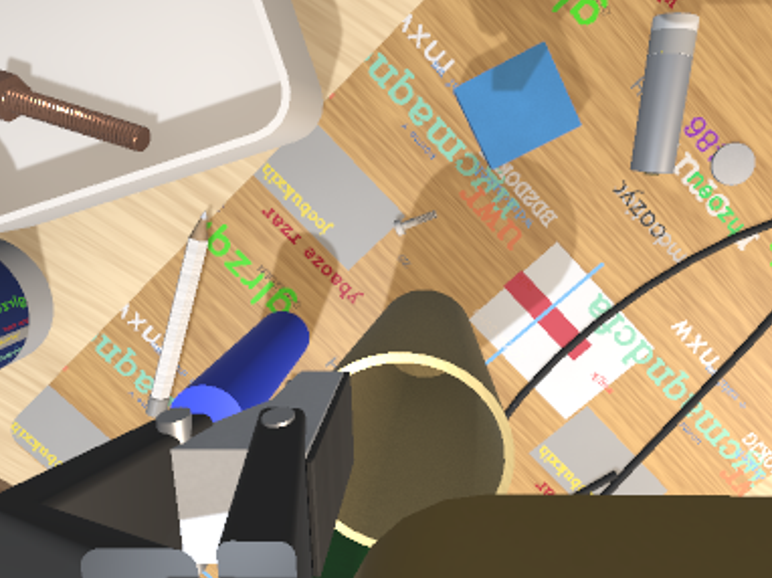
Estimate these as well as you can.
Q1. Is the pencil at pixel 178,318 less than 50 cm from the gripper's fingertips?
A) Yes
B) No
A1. A) Yes

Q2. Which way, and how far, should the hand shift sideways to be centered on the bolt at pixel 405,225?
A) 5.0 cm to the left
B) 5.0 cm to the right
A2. A) 5.0 cm to the left

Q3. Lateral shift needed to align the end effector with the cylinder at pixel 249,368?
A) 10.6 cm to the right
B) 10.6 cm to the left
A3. B) 10.6 cm to the left

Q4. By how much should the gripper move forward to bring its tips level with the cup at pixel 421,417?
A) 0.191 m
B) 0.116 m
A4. B) 0.116 m

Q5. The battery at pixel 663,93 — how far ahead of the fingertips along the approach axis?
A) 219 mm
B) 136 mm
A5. B) 136 mm

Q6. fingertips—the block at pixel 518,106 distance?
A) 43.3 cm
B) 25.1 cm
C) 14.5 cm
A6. C) 14.5 cm

